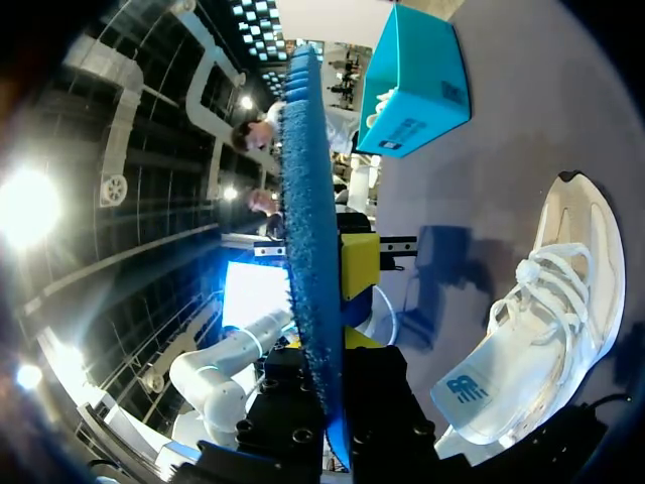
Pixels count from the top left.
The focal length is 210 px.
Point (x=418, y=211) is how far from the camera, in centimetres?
About 48 cm.
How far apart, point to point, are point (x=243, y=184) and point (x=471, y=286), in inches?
About 291 in.
